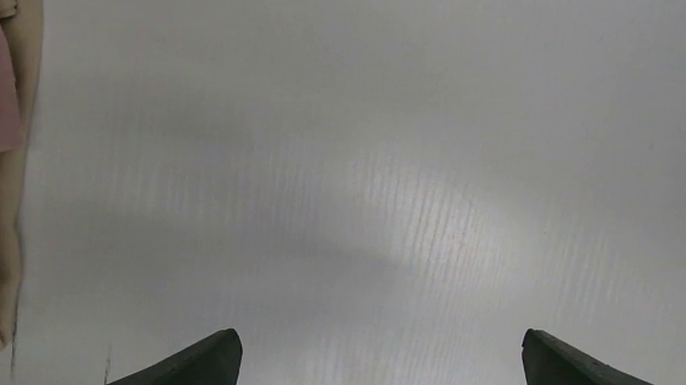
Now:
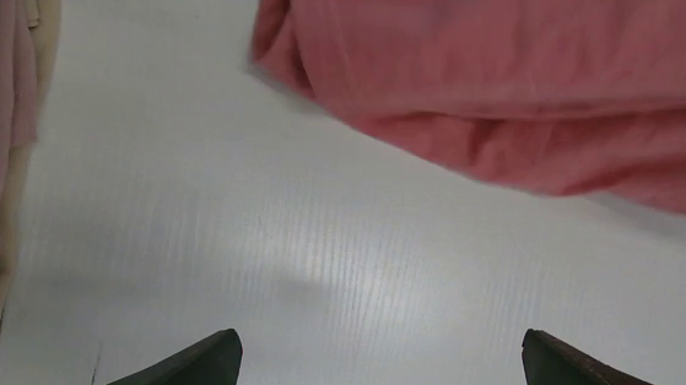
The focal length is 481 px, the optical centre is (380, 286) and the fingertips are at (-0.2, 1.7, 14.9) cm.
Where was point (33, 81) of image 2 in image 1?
[11, 79]
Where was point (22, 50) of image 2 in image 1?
out of view
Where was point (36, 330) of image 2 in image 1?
[48, 330]
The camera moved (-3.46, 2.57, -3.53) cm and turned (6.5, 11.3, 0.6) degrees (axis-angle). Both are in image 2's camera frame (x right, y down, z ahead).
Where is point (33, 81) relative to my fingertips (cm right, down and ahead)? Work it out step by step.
Match in image 1: (11, 79)
Lens distortion: small
With the camera's turn undone = (11, 79) rotated by (-6.5, -11.3, -0.6) degrees = (-148, 112)
Parallax in x = -148 - 33 = -181 px
Pixels from centre = -148 - 380 = -528 px
Depth = (focal length · move right - pixels from centre · move ahead) / parallax = (481 · (-3.46) - (-528) · (-3.53)) / (-181) = (-1664.26 - 1863.84) / (-181) = -3528.1 / (-181) = 19.5 cm
Right of the camera ≈ -14.2 cm
Down from the camera ≈ -8.4 cm
Offset = (right, down, depth) - fingertips = (-14.2, -8.4, 19.5) - (-0.2, 1.7, 14.9) = (-14.0, -10.1, 4.6) cm
Between the fingers? no
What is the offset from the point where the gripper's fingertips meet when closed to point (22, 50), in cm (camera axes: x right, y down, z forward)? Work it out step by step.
Match in image 1: out of view, so can't triangulate
Estimated depth ≈ 18.6 cm
Right of the camera ≈ -14.0 cm
Down from the camera ≈ -9.2 cm
Offset = (right, down, depth) - fingertips = (-14.0, -9.2, 18.6) - (-0.2, 1.7, 14.9) = (-13.8, -10.9, 3.7) cm
Between the fingers? no
